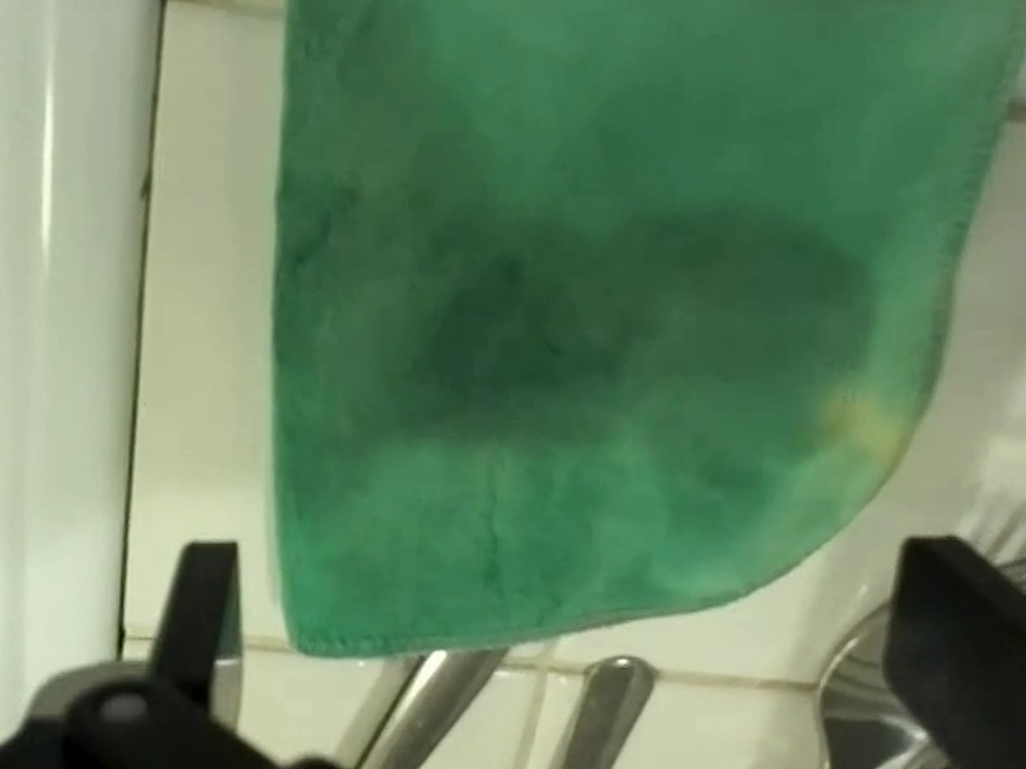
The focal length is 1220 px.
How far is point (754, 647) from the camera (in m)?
0.232
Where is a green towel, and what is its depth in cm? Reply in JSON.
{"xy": [658, 35], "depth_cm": 17.0}
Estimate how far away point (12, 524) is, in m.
0.209
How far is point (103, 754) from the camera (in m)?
0.108
